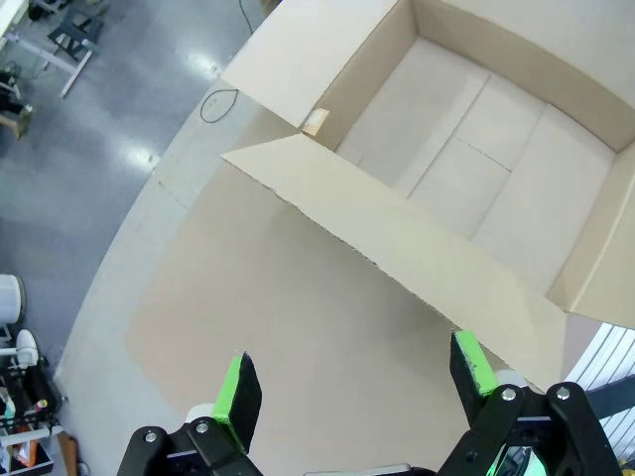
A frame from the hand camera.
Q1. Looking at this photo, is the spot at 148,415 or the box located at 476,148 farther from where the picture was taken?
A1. The spot at 148,415.

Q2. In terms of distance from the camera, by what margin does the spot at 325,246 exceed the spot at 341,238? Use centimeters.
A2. 22.6 cm.

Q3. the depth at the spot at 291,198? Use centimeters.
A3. 27.5 cm.

